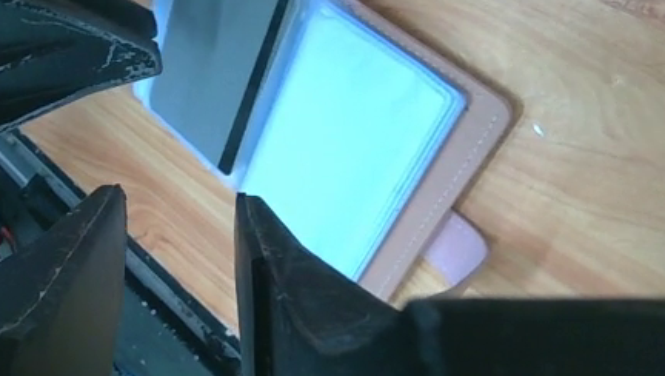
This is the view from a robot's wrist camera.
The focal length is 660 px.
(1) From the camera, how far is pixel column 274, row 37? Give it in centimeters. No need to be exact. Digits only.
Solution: 23
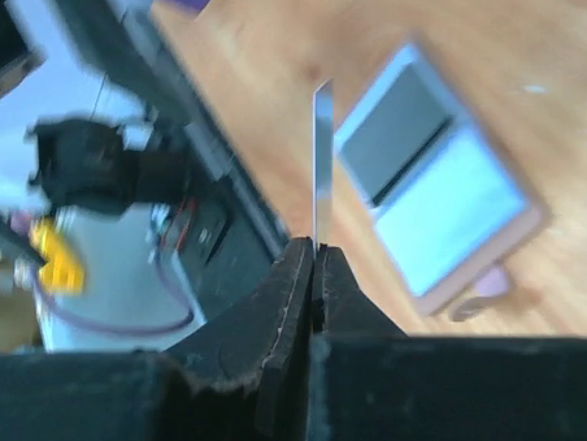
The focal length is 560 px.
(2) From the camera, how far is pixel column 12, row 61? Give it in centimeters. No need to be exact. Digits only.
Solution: 28
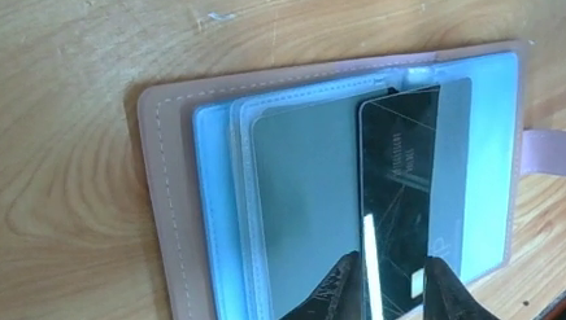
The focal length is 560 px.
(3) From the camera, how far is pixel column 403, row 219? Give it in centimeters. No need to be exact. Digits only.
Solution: 19
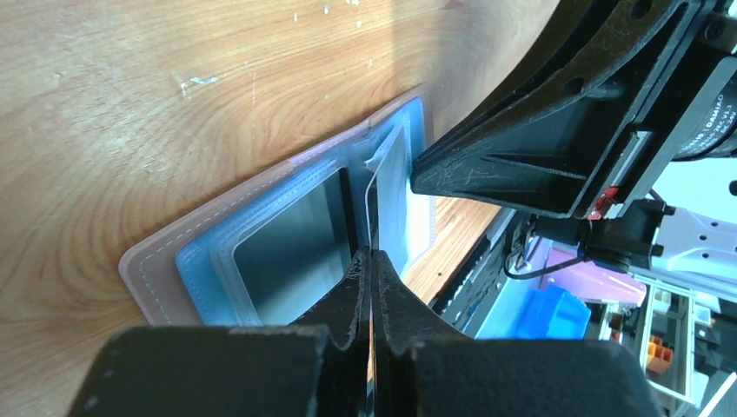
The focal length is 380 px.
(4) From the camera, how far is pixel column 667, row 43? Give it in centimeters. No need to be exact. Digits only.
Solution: 13
